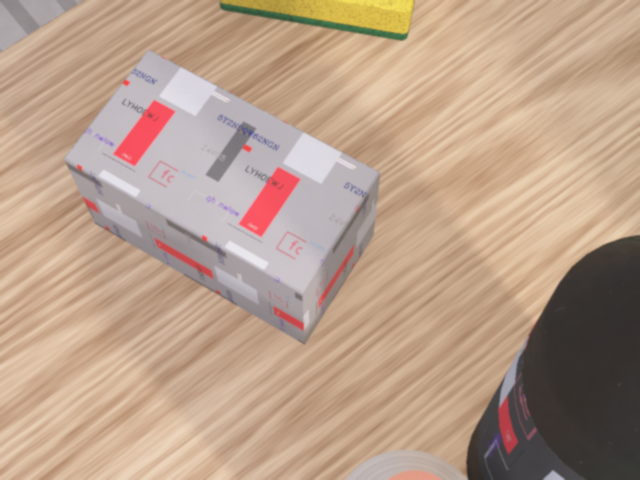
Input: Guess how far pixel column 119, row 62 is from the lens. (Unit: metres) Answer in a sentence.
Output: In this image, the depth of pixel column 119, row 62 is roughly 0.578 meters.
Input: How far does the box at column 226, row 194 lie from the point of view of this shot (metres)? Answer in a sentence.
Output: The box at column 226, row 194 has a depth from the camera of 0.466 meters.
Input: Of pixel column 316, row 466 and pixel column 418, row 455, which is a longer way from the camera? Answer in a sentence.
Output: Out of pixel column 316, row 466 and pixel column 418, row 455, the one further from the camera is pixel column 316, row 466.
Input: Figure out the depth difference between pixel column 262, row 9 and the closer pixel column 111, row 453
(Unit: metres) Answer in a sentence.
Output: The distance from the camera to pixel column 262, row 9 exceeds that to pixel column 111, row 453 by 0.086 meters.
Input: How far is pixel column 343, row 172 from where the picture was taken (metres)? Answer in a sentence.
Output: The depth of pixel column 343, row 172 is 0.470 meters.
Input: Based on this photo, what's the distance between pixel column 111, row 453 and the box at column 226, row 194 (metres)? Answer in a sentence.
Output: The 3D distance between pixel column 111, row 453 and the box at column 226, row 194 comes to 0.135 meters.
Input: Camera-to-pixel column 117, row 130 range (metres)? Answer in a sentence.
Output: Pixel column 117, row 130 appears at a camera distance of 0.478 meters.
